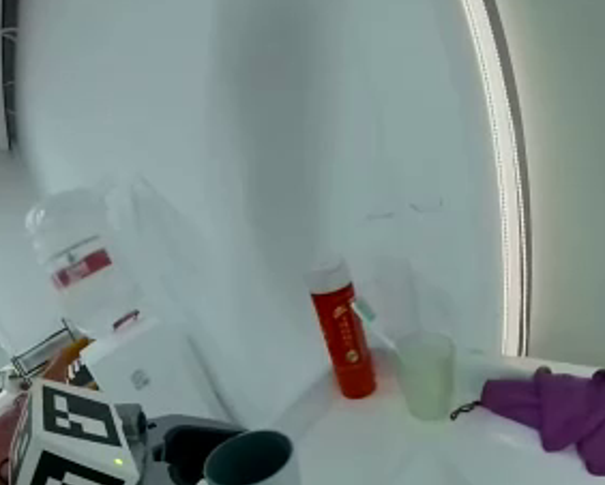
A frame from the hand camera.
The cup @ x=247, y=453 closer than the spot at pixel x=267, y=153?
Answer: Yes.
The spot at pixel x=189, y=159 closer than the spot at pixel x=230, y=106?
Answer: No.
The spot at pixel x=490, y=428 closer than the spot at pixel x=245, y=84?
Answer: Yes.
The spot at pixel x=561, y=406 closer than the spot at pixel x=563, y=239?
Answer: Yes.
The cup @ x=247, y=453 to the spot at pixel x=189, y=159, how far? (in centimeters) Roughly is fine. Don't use digits.
Answer: Sixty-four centimetres.
